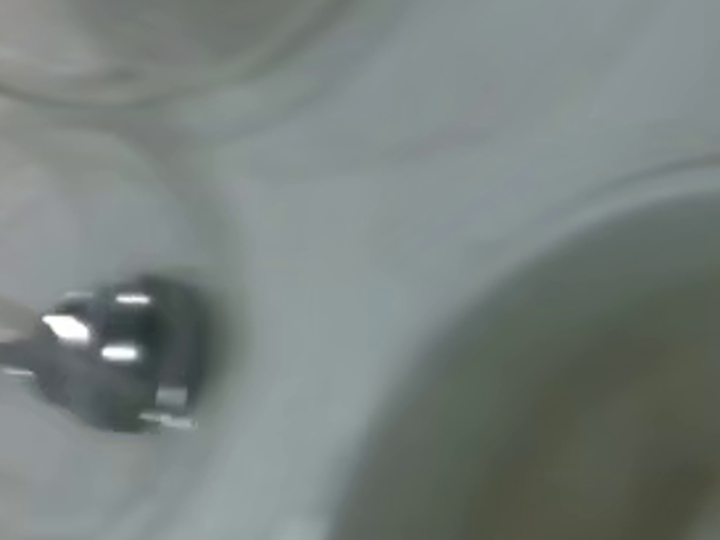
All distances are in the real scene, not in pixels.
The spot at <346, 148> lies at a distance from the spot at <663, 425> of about 3 inches.
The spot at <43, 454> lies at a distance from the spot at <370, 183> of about 3 inches.
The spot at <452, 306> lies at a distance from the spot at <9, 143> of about 4 inches.
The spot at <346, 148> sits 10 inches from the camera.
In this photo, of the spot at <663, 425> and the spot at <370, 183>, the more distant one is the spot at <370, 183>.
